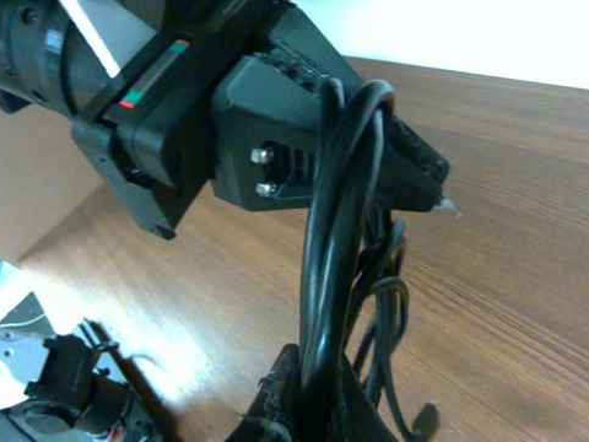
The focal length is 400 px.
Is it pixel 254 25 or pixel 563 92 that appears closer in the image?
pixel 254 25

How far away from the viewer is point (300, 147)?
12.6 cm

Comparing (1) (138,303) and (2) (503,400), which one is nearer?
(2) (503,400)

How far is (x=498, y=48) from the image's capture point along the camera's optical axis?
0.633 m

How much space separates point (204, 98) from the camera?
0.399 feet

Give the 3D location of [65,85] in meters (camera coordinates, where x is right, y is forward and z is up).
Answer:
(-0.083, 0.149, 0.049)

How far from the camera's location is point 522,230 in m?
0.480

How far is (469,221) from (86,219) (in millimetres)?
794

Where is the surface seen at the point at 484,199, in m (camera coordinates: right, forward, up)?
(0.260, 0.530, 0.029)

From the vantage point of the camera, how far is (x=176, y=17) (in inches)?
5.40

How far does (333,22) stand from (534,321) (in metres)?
0.731

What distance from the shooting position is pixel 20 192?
87.8 centimetres

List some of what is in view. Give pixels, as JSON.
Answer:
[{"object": "cables", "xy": [325, 247]}]

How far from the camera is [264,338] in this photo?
0.537 meters

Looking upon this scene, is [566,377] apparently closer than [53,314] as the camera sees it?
Yes

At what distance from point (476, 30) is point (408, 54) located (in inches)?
6.49

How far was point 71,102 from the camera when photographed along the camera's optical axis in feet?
0.499

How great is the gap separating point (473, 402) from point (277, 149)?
37.7 centimetres
